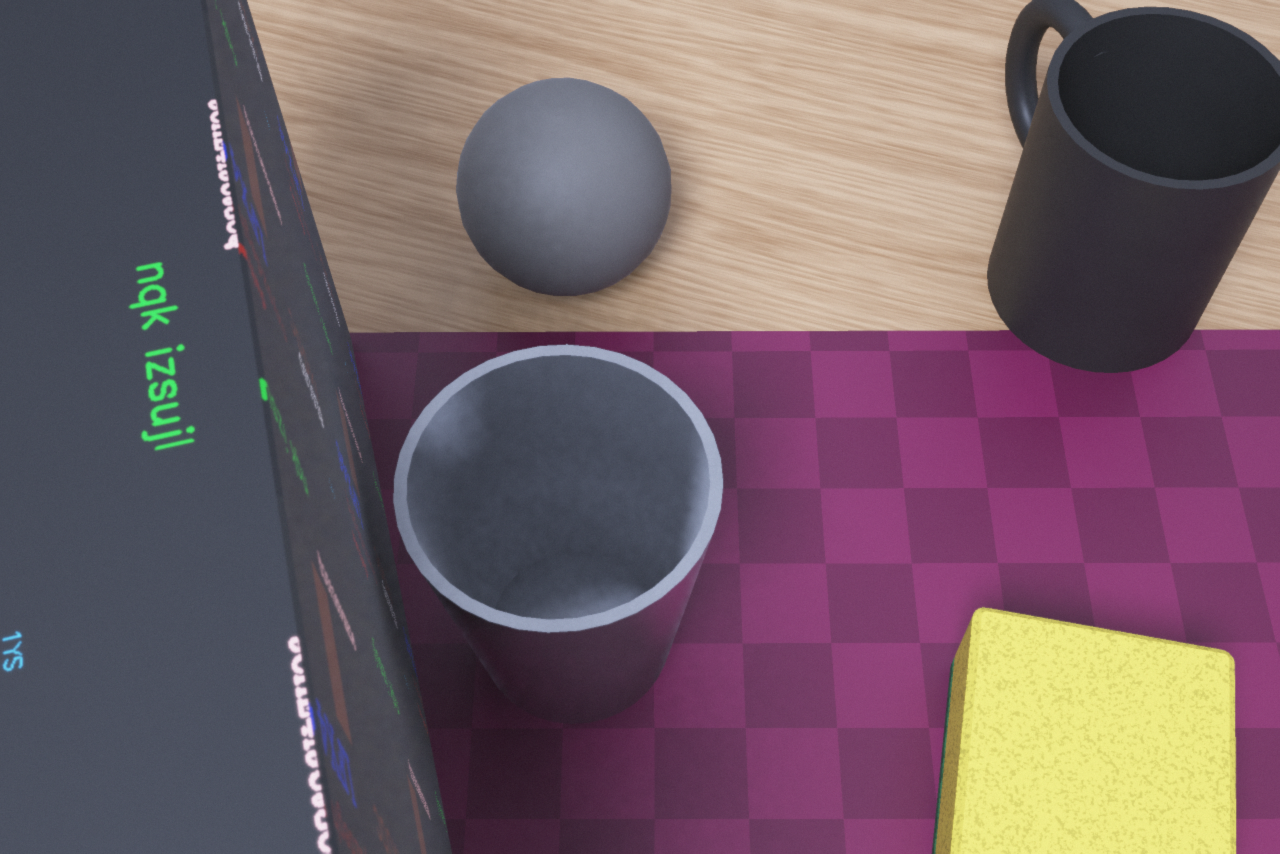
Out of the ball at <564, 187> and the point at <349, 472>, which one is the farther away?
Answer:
ball at <564, 187>
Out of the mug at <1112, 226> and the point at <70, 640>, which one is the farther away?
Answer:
mug at <1112, 226>
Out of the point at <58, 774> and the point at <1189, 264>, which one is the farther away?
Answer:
point at <1189, 264>
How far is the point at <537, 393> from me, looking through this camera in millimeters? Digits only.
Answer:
366
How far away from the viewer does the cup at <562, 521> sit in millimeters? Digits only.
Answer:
409
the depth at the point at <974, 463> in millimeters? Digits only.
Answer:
440
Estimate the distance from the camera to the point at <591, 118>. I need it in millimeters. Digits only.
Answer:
428
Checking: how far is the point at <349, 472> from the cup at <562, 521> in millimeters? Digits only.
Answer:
94
